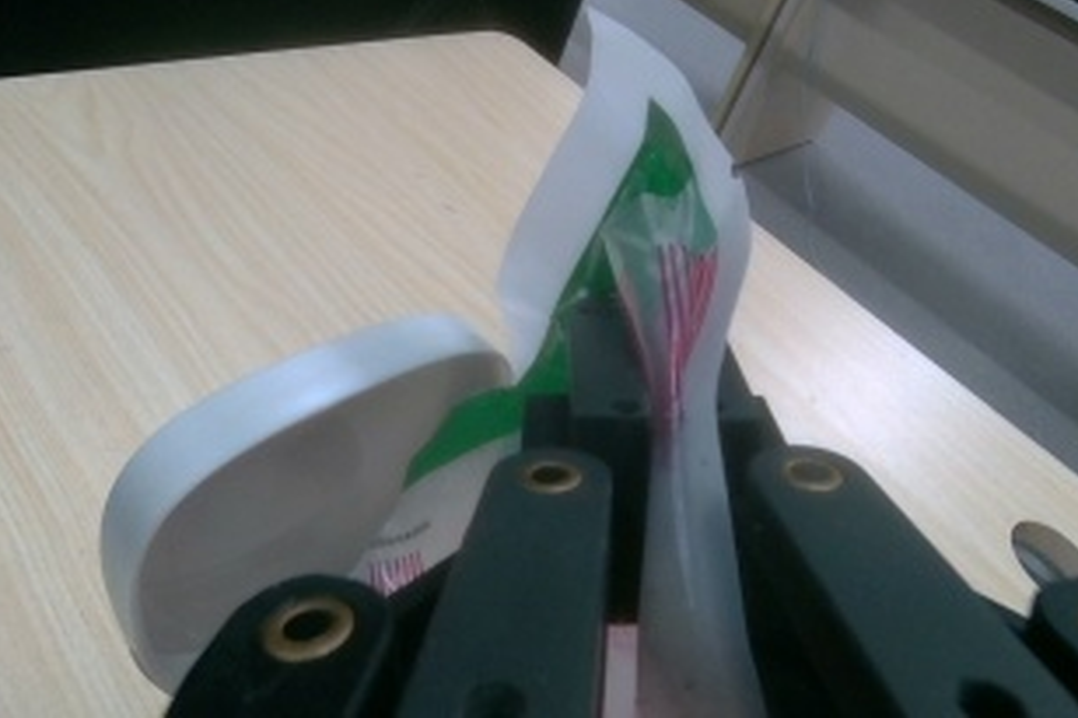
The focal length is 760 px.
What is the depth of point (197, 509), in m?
0.104
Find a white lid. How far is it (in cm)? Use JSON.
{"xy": [250, 499], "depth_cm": 11.2}
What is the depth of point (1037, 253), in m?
2.281
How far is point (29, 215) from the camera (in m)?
0.354
